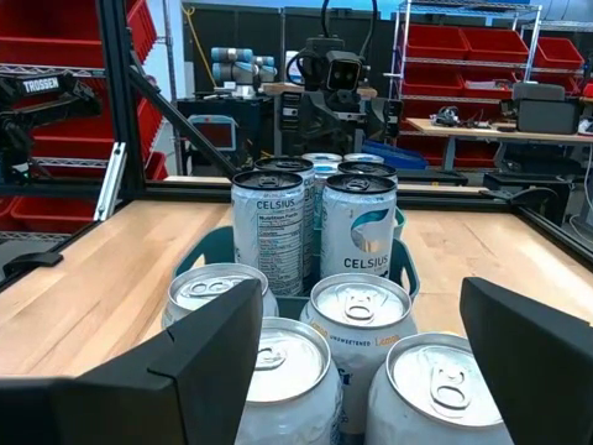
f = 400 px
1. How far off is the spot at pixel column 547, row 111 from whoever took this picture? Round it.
It's roughly 262 cm from the lens.
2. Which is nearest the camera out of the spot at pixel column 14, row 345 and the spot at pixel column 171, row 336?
The nearer one is the spot at pixel column 171, row 336.
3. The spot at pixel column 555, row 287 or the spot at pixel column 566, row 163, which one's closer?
The spot at pixel column 555, row 287, by the look of it.
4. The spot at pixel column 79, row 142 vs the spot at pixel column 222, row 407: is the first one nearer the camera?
No.
